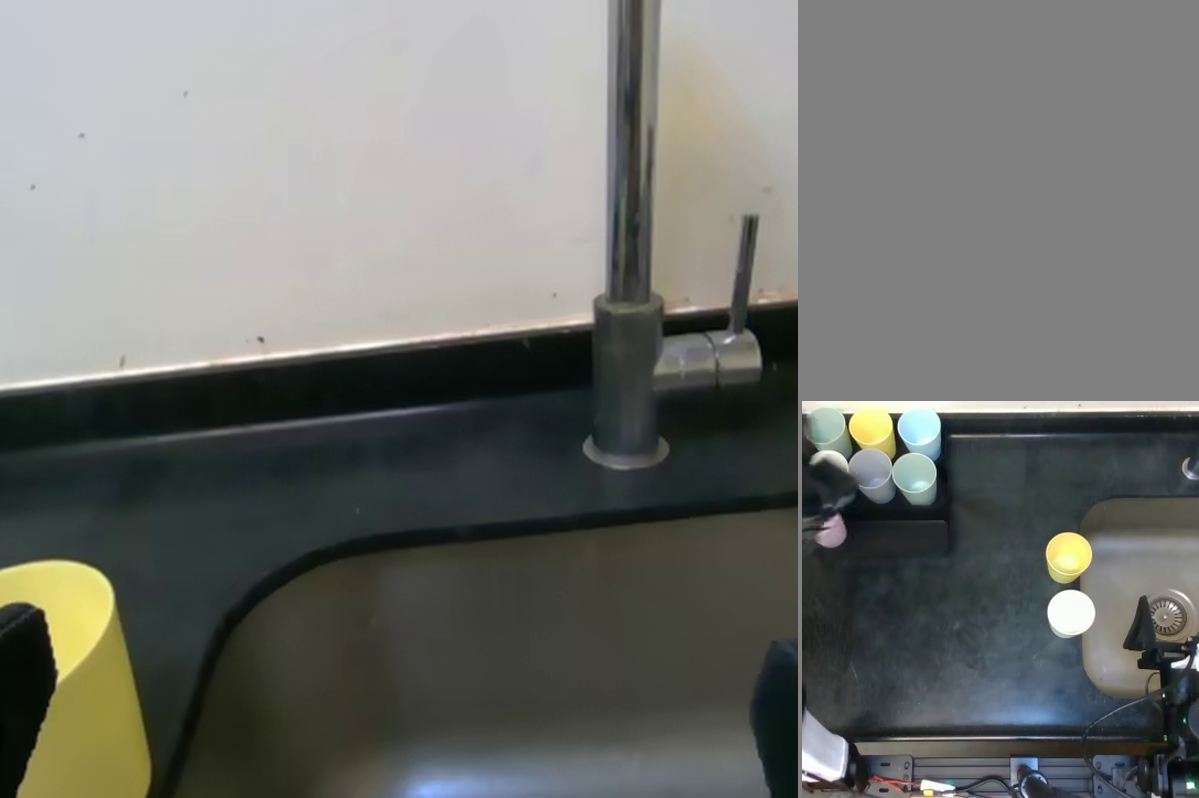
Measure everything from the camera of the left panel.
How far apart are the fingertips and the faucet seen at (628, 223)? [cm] approx. 30.7 cm
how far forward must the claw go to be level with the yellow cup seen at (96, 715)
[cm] approx. 7.9 cm
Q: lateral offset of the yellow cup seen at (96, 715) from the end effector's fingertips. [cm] 9.5 cm to the left
